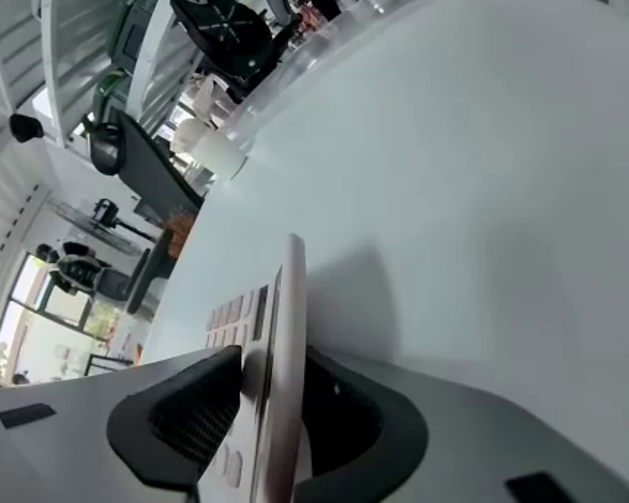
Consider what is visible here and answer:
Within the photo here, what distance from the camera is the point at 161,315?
1.070ft

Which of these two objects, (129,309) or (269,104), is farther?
(269,104)

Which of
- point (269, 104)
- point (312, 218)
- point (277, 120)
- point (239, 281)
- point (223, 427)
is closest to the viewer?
point (223, 427)

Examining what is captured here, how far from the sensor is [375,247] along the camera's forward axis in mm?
123

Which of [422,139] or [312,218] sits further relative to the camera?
[312,218]

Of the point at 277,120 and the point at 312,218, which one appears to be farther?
the point at 277,120

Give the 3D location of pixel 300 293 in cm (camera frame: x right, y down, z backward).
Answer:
(-0.6, 1.8, -9.6)

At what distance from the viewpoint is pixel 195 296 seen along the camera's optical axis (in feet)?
0.855

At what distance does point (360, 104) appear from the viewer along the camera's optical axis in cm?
20.1

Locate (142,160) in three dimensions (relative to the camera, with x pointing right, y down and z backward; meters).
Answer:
(-0.565, -0.312, -0.567)

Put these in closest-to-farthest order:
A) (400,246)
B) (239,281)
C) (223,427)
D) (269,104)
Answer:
(223,427), (400,246), (239,281), (269,104)

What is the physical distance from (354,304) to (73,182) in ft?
16.032

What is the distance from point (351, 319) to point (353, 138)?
0.152 m

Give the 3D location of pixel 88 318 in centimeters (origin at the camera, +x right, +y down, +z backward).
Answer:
(-328.9, 106.7, -219.0)

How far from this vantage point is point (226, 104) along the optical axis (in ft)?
6.921

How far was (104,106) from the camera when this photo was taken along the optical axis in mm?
556

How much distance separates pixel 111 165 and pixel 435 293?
3.458 ft

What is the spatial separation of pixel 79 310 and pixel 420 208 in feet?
13.750

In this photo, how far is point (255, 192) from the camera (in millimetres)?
278

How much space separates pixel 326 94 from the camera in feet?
0.888

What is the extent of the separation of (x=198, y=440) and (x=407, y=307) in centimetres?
10.1

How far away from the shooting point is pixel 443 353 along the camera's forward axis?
0.078m

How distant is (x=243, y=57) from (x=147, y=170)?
51.6cm
